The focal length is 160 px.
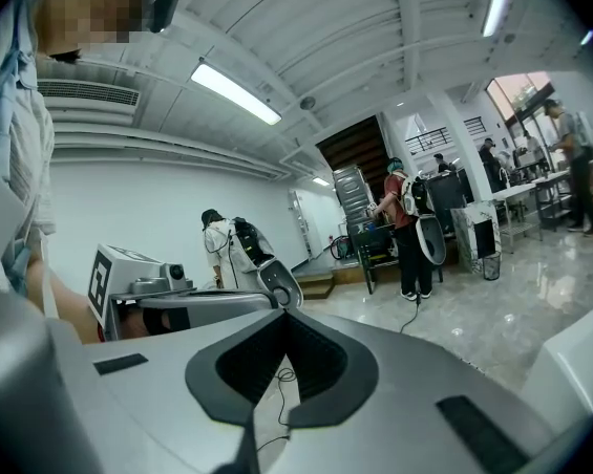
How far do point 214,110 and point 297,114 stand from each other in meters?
1.211

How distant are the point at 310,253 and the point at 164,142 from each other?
3.843 metres

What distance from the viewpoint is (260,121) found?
76.57 inches

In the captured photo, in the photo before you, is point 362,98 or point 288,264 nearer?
point 362,98

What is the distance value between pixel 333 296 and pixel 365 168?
9.558 ft

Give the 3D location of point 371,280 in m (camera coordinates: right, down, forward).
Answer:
(1.177, 0.690, 2.350)

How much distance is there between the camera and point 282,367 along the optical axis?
1.136m

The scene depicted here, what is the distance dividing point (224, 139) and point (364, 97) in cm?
231.9

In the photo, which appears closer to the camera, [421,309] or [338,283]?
[421,309]

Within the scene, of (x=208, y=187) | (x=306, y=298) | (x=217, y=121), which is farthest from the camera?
(x=306, y=298)

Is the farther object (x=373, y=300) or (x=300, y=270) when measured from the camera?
(x=300, y=270)

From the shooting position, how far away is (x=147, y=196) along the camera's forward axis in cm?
139.3

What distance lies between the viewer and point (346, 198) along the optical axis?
2.612m

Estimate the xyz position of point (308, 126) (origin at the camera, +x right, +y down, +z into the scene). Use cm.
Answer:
(21.7, -191.2, 238.8)

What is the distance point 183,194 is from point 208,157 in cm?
60.7

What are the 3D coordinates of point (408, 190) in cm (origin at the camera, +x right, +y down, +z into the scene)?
(104.3, -42.2, 126.7)

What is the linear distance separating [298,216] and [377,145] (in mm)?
2538

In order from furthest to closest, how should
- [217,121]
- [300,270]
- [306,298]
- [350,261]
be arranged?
1. [300,270]
2. [350,261]
3. [306,298]
4. [217,121]

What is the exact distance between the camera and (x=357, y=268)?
8.384ft

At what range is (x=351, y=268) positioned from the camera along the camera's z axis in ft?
8.552

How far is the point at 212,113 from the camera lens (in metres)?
1.502

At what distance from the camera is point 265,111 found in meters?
1.463

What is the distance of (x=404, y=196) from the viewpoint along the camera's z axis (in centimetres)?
130.7
